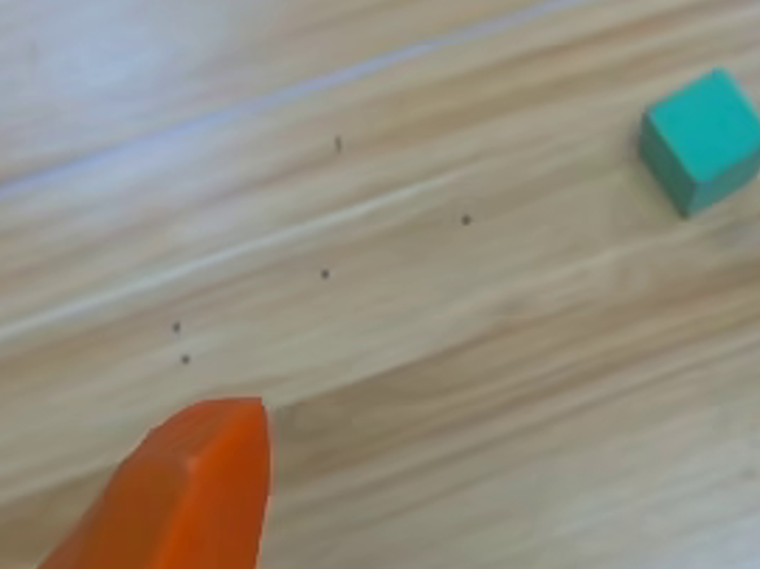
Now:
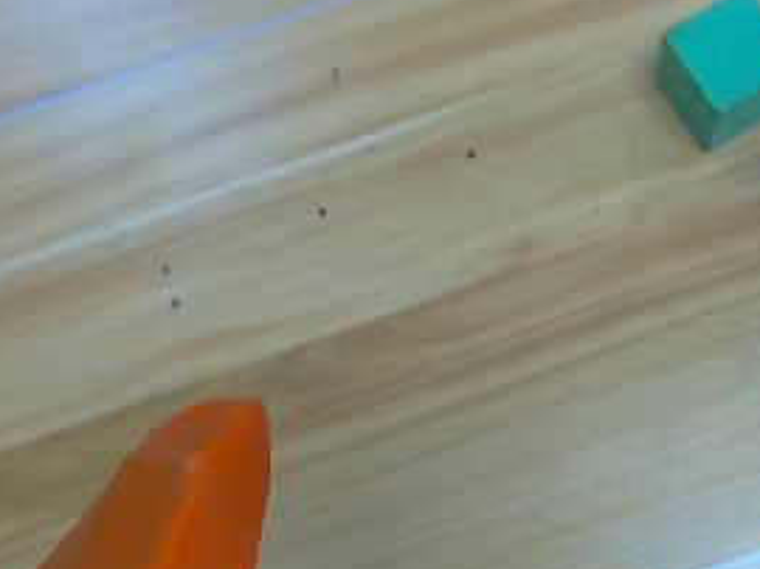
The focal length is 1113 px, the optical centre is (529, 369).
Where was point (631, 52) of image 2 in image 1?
[614, 125]
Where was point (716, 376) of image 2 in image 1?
[695, 428]
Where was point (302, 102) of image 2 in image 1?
[307, 171]
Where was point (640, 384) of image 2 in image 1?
[624, 436]
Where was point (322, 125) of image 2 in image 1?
[325, 192]
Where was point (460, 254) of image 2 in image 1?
[454, 314]
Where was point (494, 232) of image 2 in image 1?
[486, 293]
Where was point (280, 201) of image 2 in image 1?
[285, 263]
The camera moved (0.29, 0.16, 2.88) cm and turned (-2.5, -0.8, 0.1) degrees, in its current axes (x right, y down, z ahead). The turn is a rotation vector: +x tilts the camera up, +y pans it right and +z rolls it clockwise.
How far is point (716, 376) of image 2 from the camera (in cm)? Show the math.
Same point in image 1: (695, 428)
Lens distortion: small
Corrected for the turn = (695, 428) rotated by (2.5, 0.8, -0.1) degrees = (711, 379)
Disparity in x = 711 - 716 = -5 px, too small to triangulate
Estimated depth ≈ 44.4 cm
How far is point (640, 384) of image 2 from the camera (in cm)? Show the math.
Same point in image 1: (624, 436)
Lens distortion: small
Corrected for the turn = (624, 436) rotated by (2.5, 0.8, -0.1) degrees = (640, 387)
Disparity in y = 387 - 384 = 3 px, too small to triangulate
Estimated depth ≈ 44.5 cm
